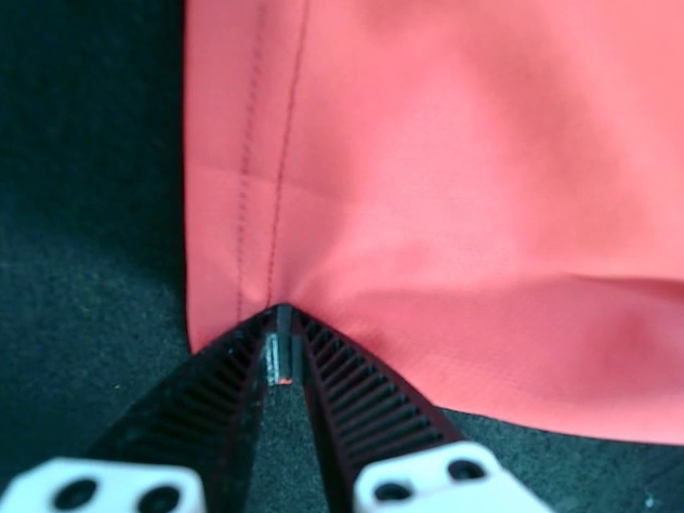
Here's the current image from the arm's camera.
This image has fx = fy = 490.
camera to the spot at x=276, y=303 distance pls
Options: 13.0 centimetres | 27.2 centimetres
13.0 centimetres
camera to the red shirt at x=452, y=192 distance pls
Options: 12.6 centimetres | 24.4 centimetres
12.6 centimetres
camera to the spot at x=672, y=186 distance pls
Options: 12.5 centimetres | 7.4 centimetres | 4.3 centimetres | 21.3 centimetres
12.5 centimetres
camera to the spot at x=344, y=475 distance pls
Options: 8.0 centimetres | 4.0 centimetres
8.0 centimetres
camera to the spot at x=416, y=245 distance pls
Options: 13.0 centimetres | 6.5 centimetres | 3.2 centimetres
13.0 centimetres
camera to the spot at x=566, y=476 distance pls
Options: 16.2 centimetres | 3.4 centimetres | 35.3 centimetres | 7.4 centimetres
16.2 centimetres
